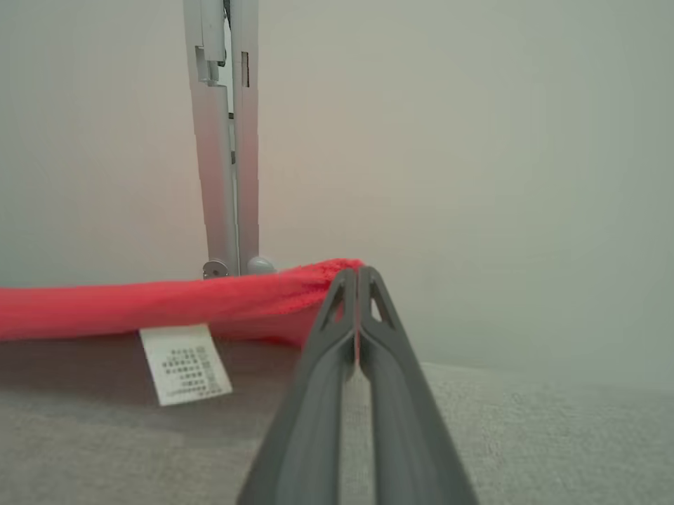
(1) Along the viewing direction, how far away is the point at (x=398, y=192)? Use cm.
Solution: 43.9 cm
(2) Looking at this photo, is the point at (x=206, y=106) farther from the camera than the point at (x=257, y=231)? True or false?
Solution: False
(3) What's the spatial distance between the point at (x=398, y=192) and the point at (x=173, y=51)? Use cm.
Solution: 30.2 cm
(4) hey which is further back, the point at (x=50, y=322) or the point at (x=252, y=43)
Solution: The point at (x=252, y=43)
